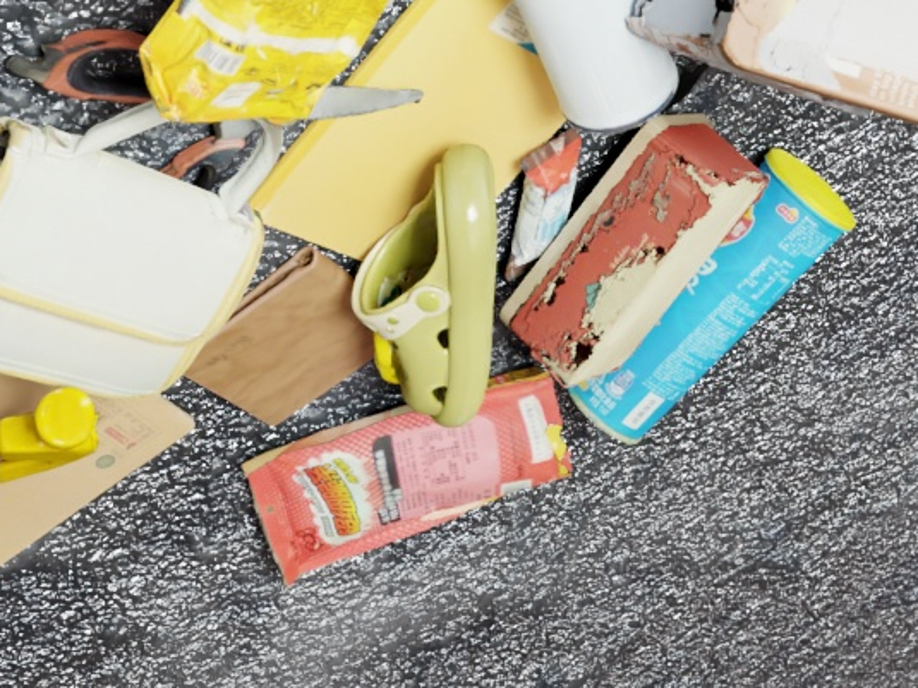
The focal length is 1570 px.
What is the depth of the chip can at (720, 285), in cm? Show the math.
Edges: (823, 178), (586, 417)
Real size parallel to the image plane ≈ 22.1 cm
Size in pixels = √((823 - 586)² + (417 - 178)²) = 337 px
Depth = focal length × real size / size in pixels = 1570 × 22.1 / 337 = 103.0 cm
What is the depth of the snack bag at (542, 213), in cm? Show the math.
Edges: (573, 128), (509, 280)
Real size parallel to the image plane ≈ 9.9 cm
Size in pixels = √((573 - 509)² + (280 - 128)²) = 165 px
Depth = focal length × real size / size in pixels = 1570 × 9.9 / 165 = 94.2 cm
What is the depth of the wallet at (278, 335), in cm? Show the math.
Edges: (204, 388), (348, 274)
Real size parallel to the image plane ≈ 10.9 cm
Size in pixels = √((348 - 204)² + (388 - 274)²) = 184 px
Depth = focal length × real size / size in pixels = 1570 × 10.9 / 184 = 93.0 cm
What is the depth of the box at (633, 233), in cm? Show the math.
Edges: (719, 135), (538, 361)
Real size parallel to the image plane ≈ 17.5 cm
Size in pixels = √((719 - 538)² + (361 - 135)²) = 290 px
Depth = focal length × real size / size in pixels = 1570 × 17.5 / 290 = 94.7 cm
